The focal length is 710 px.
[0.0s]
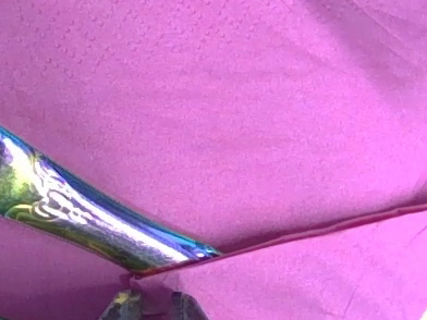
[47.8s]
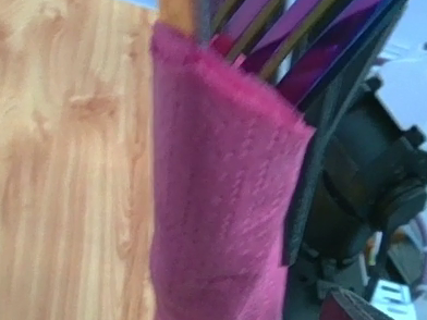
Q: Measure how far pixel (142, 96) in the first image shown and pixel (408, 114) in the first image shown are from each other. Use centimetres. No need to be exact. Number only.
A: 7
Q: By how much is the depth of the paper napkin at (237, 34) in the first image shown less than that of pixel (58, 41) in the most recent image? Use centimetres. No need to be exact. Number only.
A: 48
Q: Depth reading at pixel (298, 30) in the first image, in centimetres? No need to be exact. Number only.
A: 16
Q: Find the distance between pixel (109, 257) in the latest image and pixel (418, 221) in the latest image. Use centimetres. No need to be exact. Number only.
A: 29
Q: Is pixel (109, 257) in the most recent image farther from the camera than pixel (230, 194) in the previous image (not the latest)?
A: Yes
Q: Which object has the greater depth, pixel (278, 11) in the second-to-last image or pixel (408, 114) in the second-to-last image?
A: pixel (408, 114) in the second-to-last image
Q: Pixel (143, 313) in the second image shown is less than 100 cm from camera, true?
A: Yes
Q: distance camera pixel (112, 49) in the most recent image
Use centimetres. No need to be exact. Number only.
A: 66
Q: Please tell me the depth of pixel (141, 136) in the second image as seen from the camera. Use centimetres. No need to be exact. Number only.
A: 60
